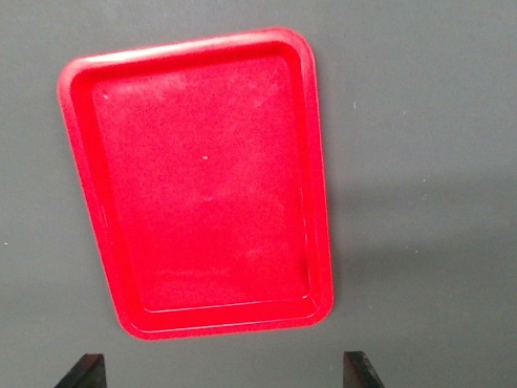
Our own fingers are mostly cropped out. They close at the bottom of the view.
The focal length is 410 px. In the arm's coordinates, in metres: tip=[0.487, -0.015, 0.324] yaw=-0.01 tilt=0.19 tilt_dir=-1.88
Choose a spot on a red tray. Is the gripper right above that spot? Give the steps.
Red tray: pixel (201, 179)
Going straight down, the gripper lands at: (257, 205)
Error right in the image ≈ -0.064 m
Error up in the image ≈ 0.031 m
Image right, in the arm's axes = (cos(yaw), sin(yaw)) = (cos(-0.01), sin(-0.01)) = (1.000, -0.010)
Image up, in the arm's axes = (-sin(yaw), cos(yaw)) = (0.010, 1.000)
Move = error right * image right + error up * image up = -0.064 * (1.000, -0.010) + 0.031 * (0.010, 1.000) = (-0.064, 0.032) m
New position = tip + move = (0.487, -0.015) + (-0.064, 0.032) = (0.423, 0.017) m
Length of the move = sqrt((-0.064)^2 + 0.032^2) = 0.072 m
Lined up (within 0.02 m)? 0.072 >= 0.02, so no
